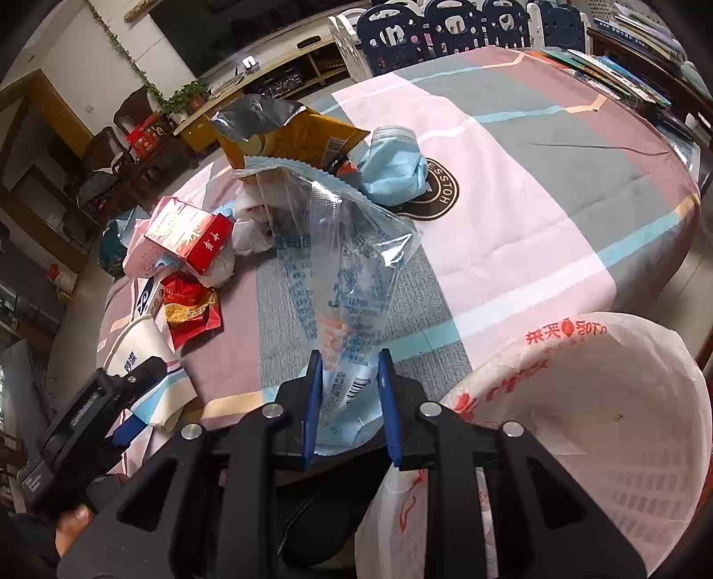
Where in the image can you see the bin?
(624,401)

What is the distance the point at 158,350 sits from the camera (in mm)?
185

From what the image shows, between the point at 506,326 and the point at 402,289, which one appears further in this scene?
the point at 402,289

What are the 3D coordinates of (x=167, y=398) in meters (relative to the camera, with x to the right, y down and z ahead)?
(-0.146, 0.086, 0.167)

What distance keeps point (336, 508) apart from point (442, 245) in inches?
11.41

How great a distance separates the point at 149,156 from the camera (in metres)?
1.620

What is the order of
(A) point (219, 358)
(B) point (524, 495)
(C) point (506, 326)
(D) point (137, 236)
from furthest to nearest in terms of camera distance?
1. (D) point (137, 236)
2. (A) point (219, 358)
3. (C) point (506, 326)
4. (B) point (524, 495)

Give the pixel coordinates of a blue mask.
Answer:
[392,169]

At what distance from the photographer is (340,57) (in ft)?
5.236

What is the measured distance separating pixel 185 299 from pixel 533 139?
40.9cm

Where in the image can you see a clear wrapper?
(338, 267)

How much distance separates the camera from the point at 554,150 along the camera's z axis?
201 mm

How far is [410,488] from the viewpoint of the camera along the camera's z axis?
0.127 metres

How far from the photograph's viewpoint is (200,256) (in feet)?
0.739

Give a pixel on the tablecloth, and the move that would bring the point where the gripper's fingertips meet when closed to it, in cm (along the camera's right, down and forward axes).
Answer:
(534, 200), offset (15.2, -11.1, 5.6)

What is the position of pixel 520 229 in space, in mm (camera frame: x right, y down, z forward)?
(129, -46, 180)

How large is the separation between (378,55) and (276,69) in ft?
3.386

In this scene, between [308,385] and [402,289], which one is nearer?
[308,385]

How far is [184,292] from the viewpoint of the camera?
24.8cm

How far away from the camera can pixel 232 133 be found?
0.166 m

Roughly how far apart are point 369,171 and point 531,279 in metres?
0.147
